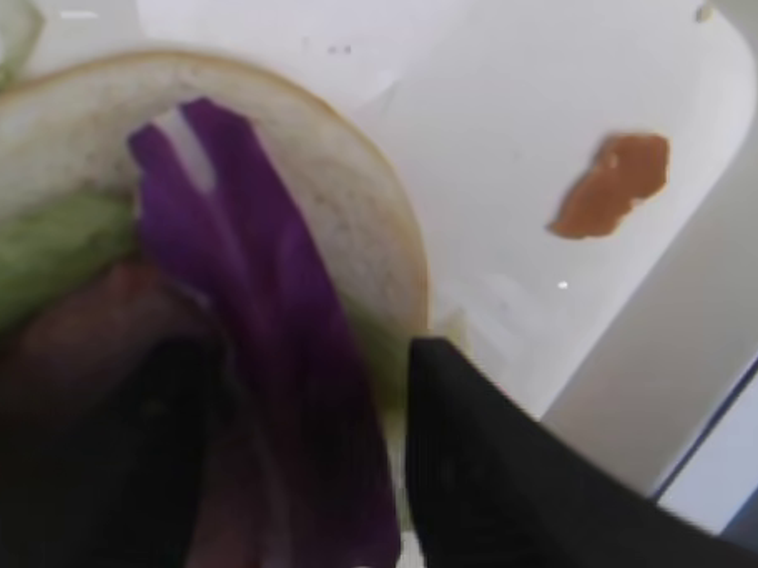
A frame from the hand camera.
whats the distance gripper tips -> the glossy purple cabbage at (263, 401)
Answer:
It measures 13 mm.
